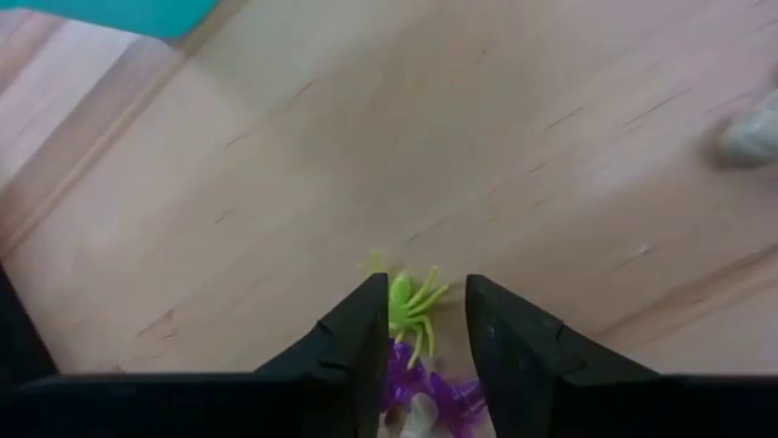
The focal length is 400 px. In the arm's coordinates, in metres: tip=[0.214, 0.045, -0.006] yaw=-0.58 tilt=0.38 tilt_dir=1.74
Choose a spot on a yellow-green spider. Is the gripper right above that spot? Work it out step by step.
Yellow-green spider: at (411, 303)
Spot straight below the gripper: (434, 283)
Gap right in the picture ≈ -0.007 m
Gap up in the picture ≈ -0.006 m
Picture right, in the arm's axes = (cos(yaw), sin(yaw)) = (cos(-0.58), sin(-0.58)) = (0.836, -0.548)
Picture up, in the arm's axes = (-sin(yaw), cos(yaw)) = (0.548, 0.836)
Move = gap right * picture right + gap up * picture up = -0.007 * (0.836, -0.548) + (-0.006) * (0.548, 0.836) = (-0.009, -0.001) m
Target = tip + move = (0.214, 0.045) + (-0.009, -0.001) = (0.205, 0.044) m
Distance to move = sqrt((-0.009)^2 + (-0.001)^2) = 0.009 m
Lined up (within 0.02 m)? 0.009 < 0.02, so yes
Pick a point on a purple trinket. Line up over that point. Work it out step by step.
Purple trinket: at (418, 388)
Spot straight below the gripper: (434, 283)
Gap right in the picture ≈ -0.005 m
Gap up in the picture ≈ -0.033 m
Picture right, in the arm's axes = (cos(yaw), sin(yaw)) = (cos(-0.58), sin(-0.58)) = (0.836, -0.548)
Picture up, in the arm's axes = (-sin(yaw), cos(yaw)) = (0.548, 0.836)
Move = gap right * picture right + gap up * picture up = -0.005 * (0.836, -0.548) + (-0.033) * (0.548, 0.836) = (-0.022, -0.025) m
Target = tip + move = (0.214, 0.045) + (-0.022, -0.025) = (0.192, 0.020) m
Distance to move = sqrt((-0.022)^2 + (-0.025)^2) = 0.033 m
Lined up before the move (within 0.02 m)? 0.033 >= 0.02, so no
